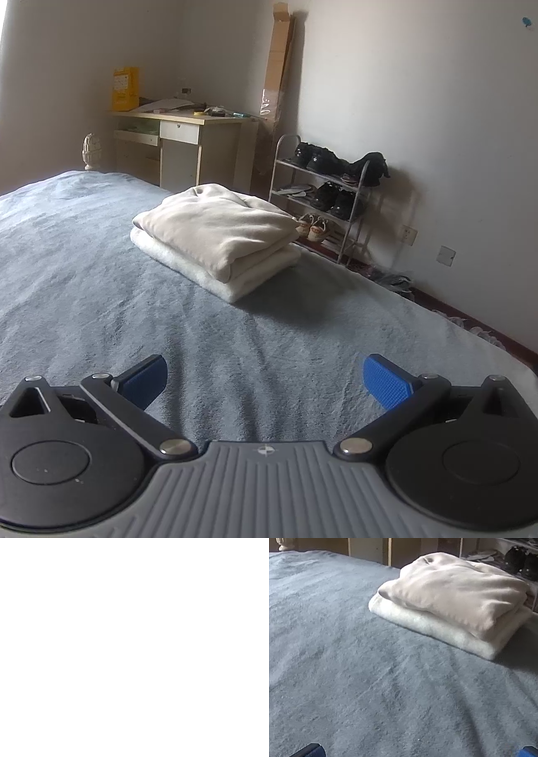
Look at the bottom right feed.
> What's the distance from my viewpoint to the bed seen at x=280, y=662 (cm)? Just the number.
51.0
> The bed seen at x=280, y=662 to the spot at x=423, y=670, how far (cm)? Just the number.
25.6
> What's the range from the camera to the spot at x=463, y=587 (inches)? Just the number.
21.1
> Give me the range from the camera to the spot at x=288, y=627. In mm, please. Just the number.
607
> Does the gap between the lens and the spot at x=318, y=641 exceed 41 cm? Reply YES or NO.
YES
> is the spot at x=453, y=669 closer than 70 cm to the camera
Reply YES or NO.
YES
